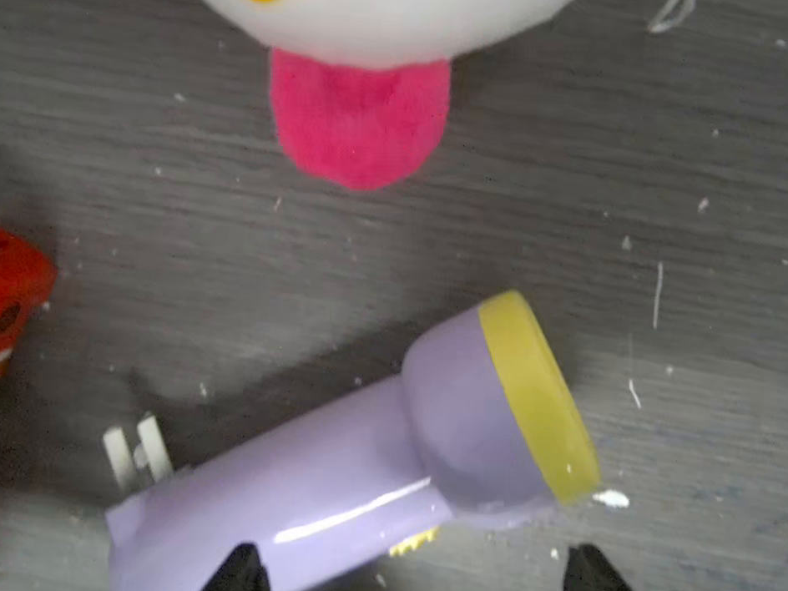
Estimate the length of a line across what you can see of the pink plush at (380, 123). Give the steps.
True size ≈ 3.3 cm
Edges: (274, 116), (443, 128)
Apparent size = √((443 - 274)² + (128 - 116)²) = 169 px
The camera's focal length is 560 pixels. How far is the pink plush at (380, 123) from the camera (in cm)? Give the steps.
Depth = focal length · true size / apparent size = 560 · 3.3 / 169 = 10.9 cm
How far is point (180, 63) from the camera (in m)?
0.148
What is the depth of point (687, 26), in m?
0.139
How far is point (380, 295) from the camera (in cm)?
15.4
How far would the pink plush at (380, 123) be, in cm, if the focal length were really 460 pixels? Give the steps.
Depth = focal length · true size / apparent size = 460 · 3.3 / 169 = 9.0 cm
